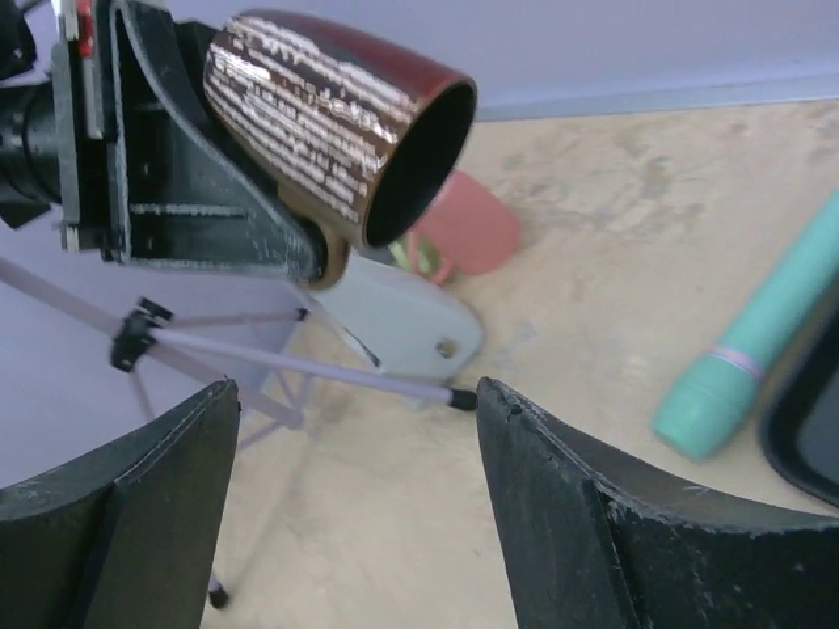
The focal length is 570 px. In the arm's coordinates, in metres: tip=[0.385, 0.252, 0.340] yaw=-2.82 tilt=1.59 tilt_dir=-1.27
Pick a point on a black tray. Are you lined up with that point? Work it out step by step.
Black tray: pixel (833, 422)
Going straight down, the gripper lands: below the picture
Error right in the picture ≈ 0.106 m
Error up in the picture ≈ 0.106 m
Picture right, in the arm's axes = (cos(yaw), sin(yaw)) = (cos(-2.82), sin(-2.82)) = (-0.949, -0.316)
Picture up, in the arm's axes = (-sin(yaw), cos(yaw)) = (0.316, -0.949)
Move = error right × picture right + error up × picture up = 0.106 × (-0.949, -0.316) + 0.106 × (0.316, -0.949) = (-0.067, -0.134) m
New position = tip + move = (0.385, 0.252) + (-0.067, -0.134) = (0.318, 0.118) m
Distance to move = √((-0.067)² + (-0.134)²) = 0.150 m
Lined up (within 0.02 m)? 0.150 ≥ 0.02, so no
